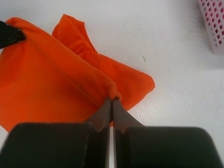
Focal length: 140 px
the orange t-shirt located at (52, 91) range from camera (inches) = 8.1
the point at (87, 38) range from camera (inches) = 10.7
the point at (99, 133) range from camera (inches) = 1.5
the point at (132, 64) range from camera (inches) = 10.5
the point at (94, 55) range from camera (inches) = 9.9
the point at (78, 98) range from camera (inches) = 7.9
